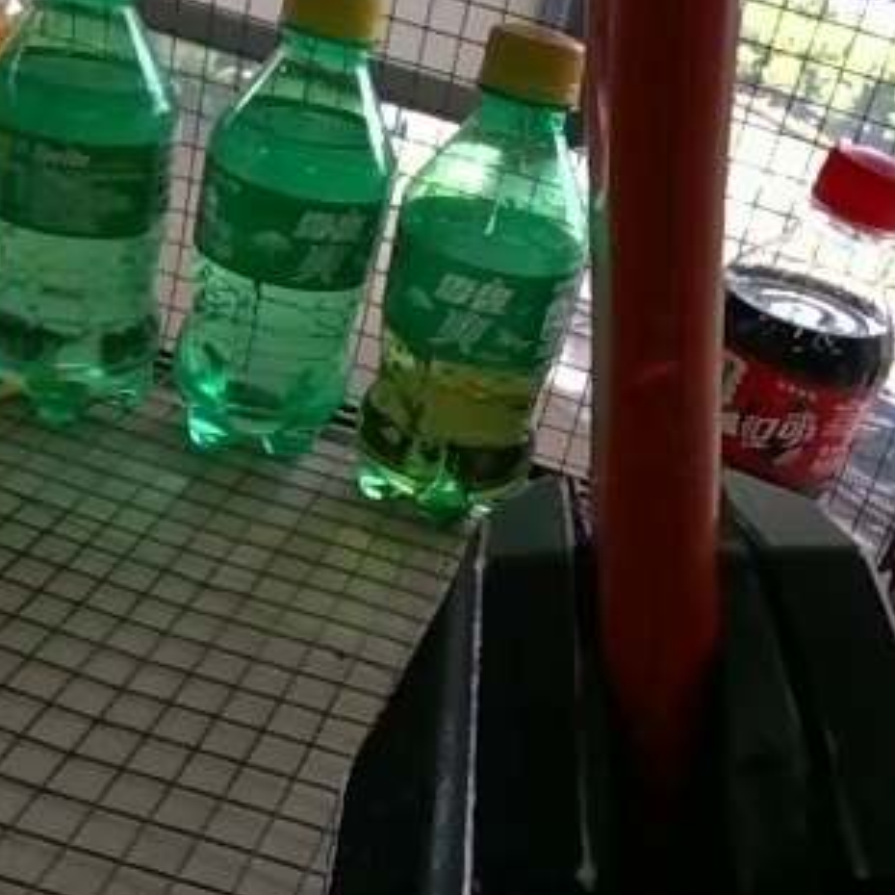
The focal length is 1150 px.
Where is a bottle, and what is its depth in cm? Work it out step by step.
Location: (301, 160)
Endpoints: (203, 198), (380, 227)
Span in the image = √((380 - 203)² + (227 - 198)²) = 179 px
Physical span ≈ 5.5 cm
Depth = focal length × physical span / span in the image = 1150 × 5.5 / 179 = 35.3 cm
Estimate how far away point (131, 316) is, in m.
0.37
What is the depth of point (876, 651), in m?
0.07
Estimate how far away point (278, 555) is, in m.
0.36
